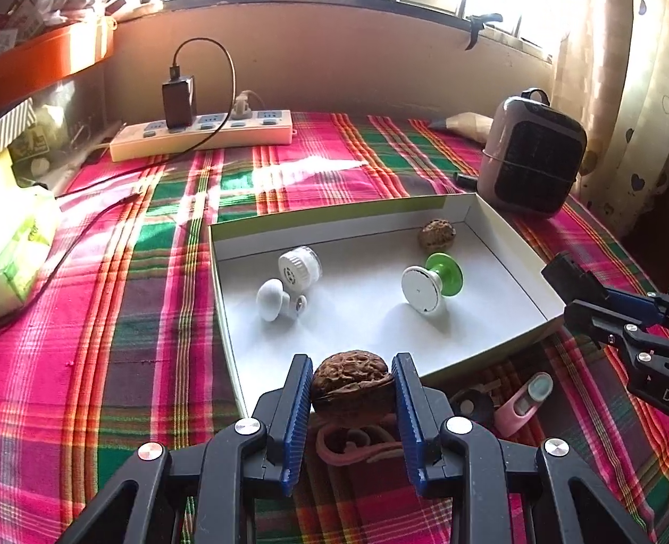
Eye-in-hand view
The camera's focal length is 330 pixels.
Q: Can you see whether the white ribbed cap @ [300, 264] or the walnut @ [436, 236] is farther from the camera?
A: walnut
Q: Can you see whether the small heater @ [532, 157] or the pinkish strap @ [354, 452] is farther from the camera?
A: small heater
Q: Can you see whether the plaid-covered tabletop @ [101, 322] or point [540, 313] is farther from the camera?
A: point [540, 313]
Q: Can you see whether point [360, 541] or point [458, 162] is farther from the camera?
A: point [458, 162]
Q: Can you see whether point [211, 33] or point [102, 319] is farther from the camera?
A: point [211, 33]
